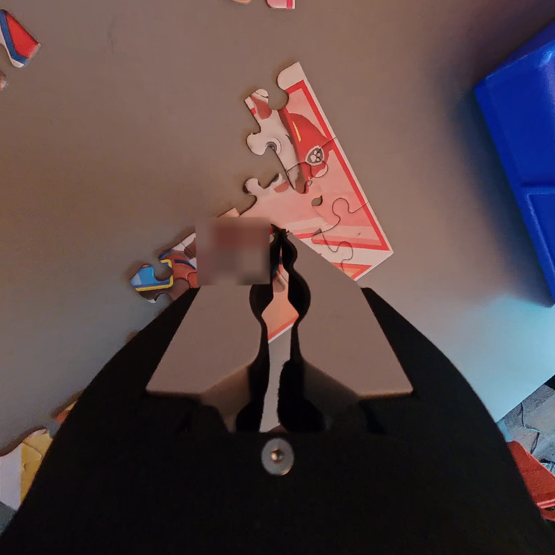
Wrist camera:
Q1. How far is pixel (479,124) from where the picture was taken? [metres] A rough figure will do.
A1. 0.16 m

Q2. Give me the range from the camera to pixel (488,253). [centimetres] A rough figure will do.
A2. 19 cm

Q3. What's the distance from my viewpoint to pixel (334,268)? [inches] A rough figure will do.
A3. 4 in

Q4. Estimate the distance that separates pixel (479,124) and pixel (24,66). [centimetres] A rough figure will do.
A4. 23 cm

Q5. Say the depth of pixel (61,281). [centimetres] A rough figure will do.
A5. 14 cm

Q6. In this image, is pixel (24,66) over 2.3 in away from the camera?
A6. yep

